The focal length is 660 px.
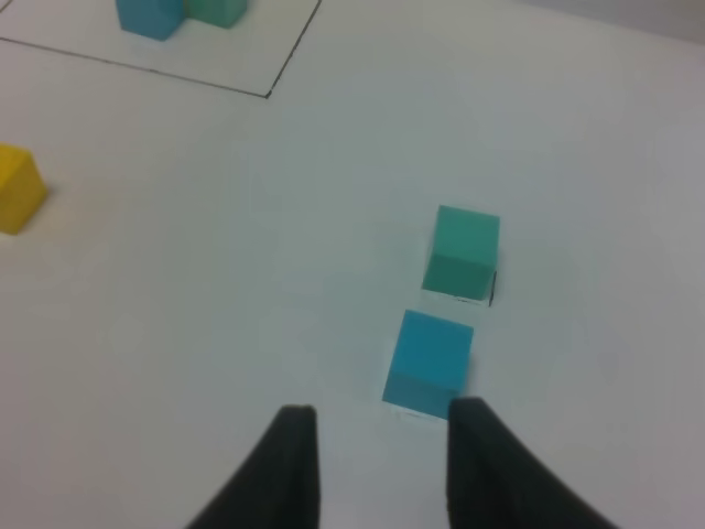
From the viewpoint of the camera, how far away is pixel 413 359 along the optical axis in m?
0.35

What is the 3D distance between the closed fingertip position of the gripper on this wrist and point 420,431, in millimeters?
254

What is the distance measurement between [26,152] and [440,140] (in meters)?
0.29

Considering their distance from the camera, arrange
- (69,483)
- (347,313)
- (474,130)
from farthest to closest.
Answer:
(474,130)
(347,313)
(69,483)

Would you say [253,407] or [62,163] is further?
[62,163]

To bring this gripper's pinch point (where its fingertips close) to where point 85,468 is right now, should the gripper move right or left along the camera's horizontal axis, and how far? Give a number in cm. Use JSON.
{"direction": "left", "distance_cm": 13.8}

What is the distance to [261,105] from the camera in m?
0.53

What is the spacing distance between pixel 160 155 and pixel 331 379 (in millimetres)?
221

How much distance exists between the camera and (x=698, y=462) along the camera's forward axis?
0.36 m

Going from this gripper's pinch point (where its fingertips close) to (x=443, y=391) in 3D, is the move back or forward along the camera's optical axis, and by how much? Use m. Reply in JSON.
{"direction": "forward", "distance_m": 0.231}

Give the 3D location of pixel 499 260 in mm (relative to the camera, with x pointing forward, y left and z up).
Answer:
(448, -101, 6)

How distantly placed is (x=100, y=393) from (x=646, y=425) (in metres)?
0.30

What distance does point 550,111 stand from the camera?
55.3 centimetres

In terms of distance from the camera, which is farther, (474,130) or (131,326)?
(474,130)

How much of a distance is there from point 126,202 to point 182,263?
0.227 feet

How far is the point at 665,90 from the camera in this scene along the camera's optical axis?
1.908ft

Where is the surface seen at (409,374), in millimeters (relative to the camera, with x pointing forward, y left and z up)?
(350, -31, -56)

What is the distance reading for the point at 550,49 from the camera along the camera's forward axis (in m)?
0.61

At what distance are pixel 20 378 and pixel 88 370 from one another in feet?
0.12

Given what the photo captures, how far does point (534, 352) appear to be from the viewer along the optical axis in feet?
1.32

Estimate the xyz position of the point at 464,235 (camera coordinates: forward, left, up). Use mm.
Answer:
(414, -71, 21)

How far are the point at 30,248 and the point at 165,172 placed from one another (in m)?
0.10

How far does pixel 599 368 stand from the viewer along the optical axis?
399mm

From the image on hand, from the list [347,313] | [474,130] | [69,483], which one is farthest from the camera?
[474,130]

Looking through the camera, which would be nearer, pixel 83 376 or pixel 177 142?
pixel 83 376

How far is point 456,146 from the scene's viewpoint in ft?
1.70

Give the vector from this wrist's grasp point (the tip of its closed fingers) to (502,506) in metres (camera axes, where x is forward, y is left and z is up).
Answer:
(-0.036, -0.015, 0.001)
